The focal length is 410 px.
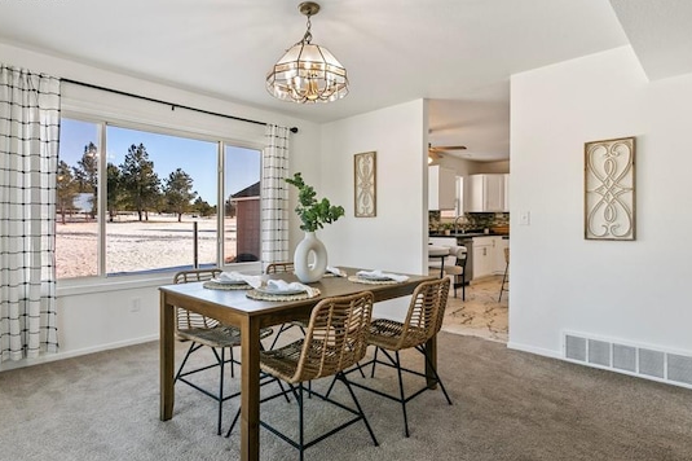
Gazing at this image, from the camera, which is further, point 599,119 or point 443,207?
point 443,207

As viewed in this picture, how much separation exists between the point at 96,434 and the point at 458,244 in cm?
584

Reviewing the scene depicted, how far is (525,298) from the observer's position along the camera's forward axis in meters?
3.64

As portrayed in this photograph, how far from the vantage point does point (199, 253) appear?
428 cm

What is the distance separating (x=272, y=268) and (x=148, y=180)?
5.50 ft

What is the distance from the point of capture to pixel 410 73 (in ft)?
11.9

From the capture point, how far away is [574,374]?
3.09 metres

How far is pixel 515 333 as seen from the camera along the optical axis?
3690 mm

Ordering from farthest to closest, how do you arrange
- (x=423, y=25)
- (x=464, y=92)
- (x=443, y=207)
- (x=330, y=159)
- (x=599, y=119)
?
(x=443, y=207) → (x=330, y=159) → (x=464, y=92) → (x=599, y=119) → (x=423, y=25)

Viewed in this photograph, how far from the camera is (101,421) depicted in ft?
7.26

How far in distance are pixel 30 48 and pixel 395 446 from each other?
3718 millimetres

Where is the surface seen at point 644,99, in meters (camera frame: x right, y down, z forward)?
(2.15, -0.95, 3.07)

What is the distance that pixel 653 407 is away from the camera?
8.45ft

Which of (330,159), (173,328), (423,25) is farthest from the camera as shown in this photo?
(330,159)

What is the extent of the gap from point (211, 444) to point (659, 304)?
10.2 ft

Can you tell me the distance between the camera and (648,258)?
10.1 feet

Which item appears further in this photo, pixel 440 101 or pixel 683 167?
pixel 440 101

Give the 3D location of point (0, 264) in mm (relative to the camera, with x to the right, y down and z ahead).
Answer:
(-2483, 246, 2799)

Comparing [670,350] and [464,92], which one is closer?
[670,350]

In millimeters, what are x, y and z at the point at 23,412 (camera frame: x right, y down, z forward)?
(-1893, 1067, 2295)

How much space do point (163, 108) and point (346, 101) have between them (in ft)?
6.14

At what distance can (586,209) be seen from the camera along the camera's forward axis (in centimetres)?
332

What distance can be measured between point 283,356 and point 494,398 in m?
1.46
